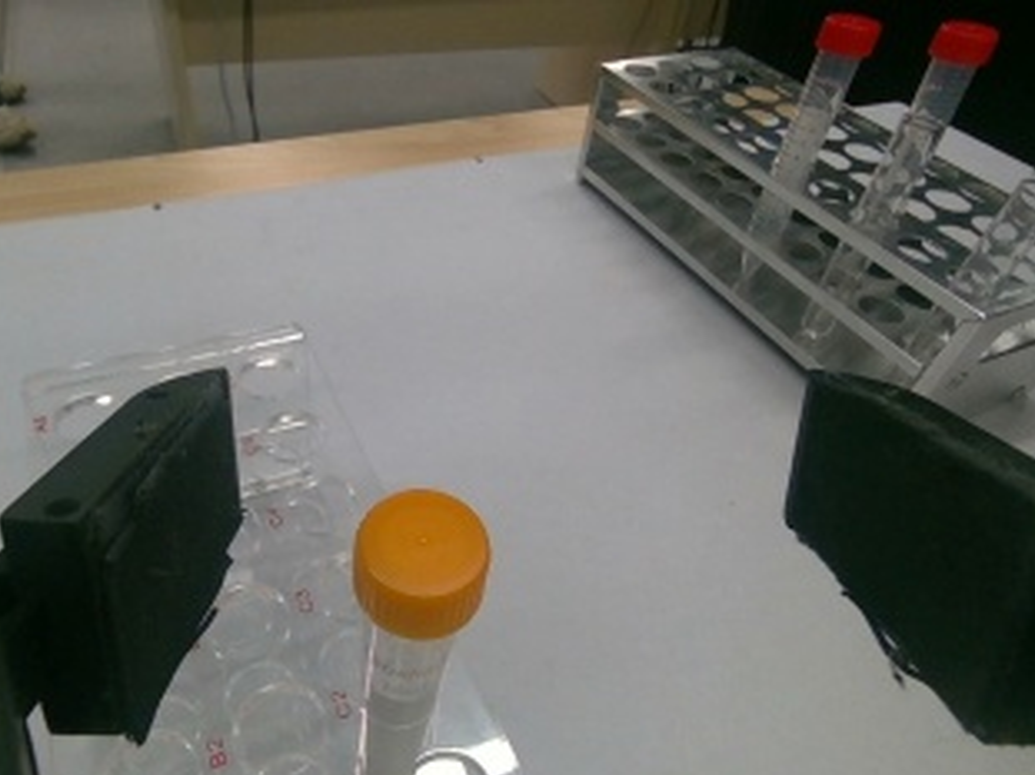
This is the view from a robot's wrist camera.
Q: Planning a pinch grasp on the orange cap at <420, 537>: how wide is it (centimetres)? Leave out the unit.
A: 2.0
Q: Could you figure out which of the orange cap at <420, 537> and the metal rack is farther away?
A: metal rack
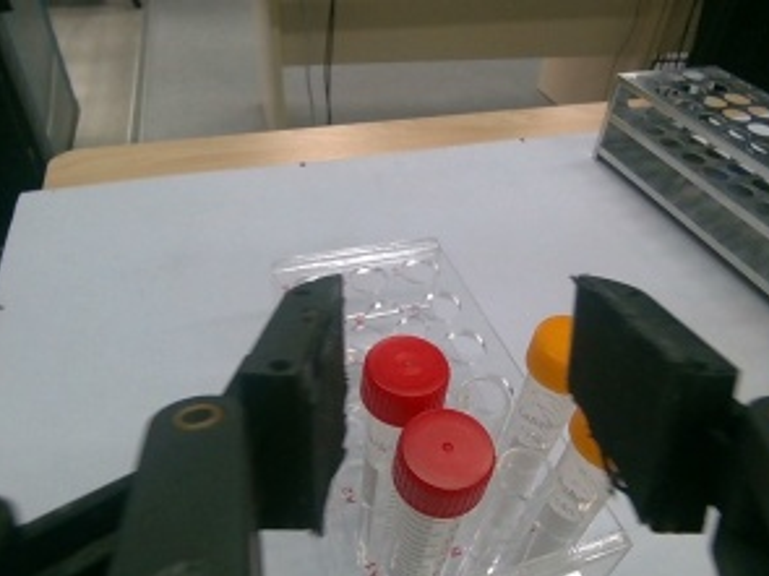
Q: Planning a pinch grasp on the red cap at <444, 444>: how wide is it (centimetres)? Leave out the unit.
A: 2.0
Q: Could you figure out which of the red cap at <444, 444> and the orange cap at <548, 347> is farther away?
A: orange cap
